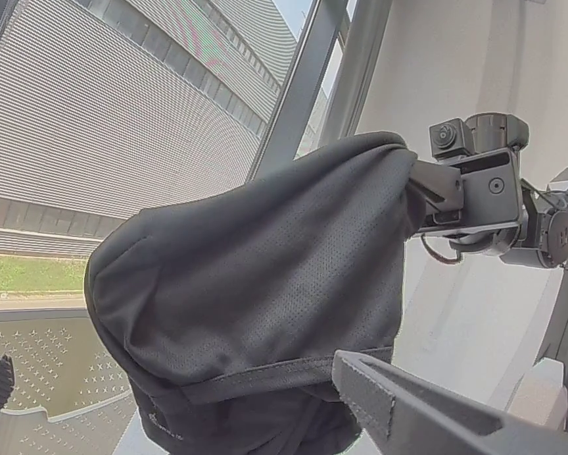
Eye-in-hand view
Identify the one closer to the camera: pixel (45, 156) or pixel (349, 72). Of pixel (45, 156) and pixel (349, 72), nearest the camera position is pixel (45, 156).
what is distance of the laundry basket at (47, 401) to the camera From the lens, the laundry basket at (47, 401) is about 25.6 inches away.
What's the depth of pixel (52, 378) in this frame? The distance between the lens and pixel (52, 378) is 25.5 inches.
